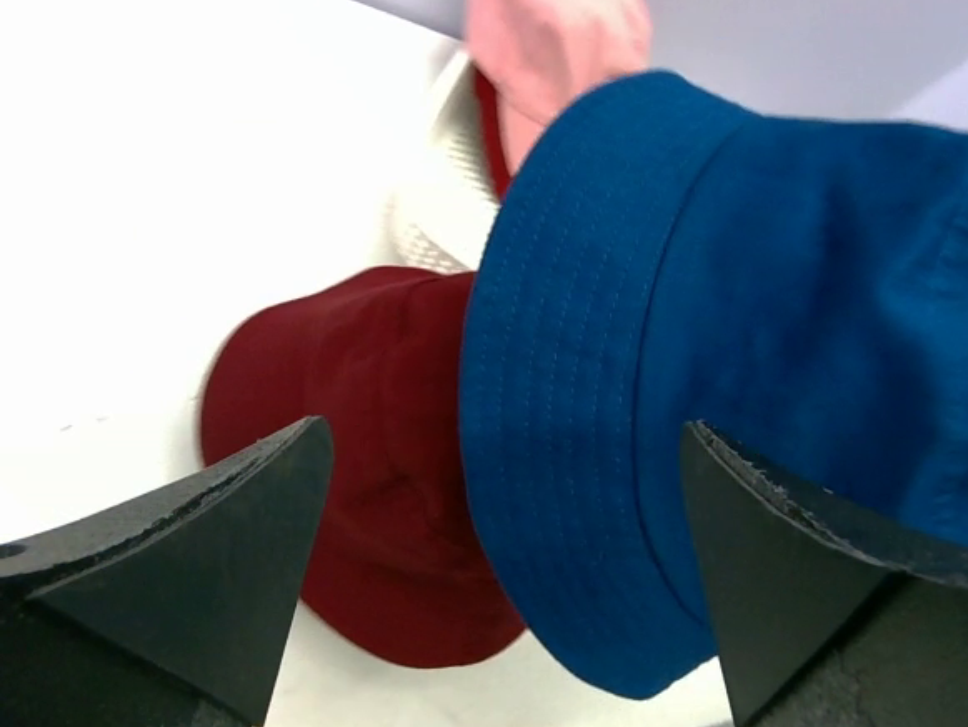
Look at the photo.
Q1. If someone wrongly assumed the blue hat at <817, 354> and the red hat at <360, 354> were equally far from the camera, would they overestimate or underestimate how big the red hat at <360, 354> is compared with the blue hat at <817, 354>?
A1. underestimate

Q2. Which horizontal direction in the camera image points from the red hat at <360, 354> toward the blue hat at <817, 354>: left or right?
A2. right

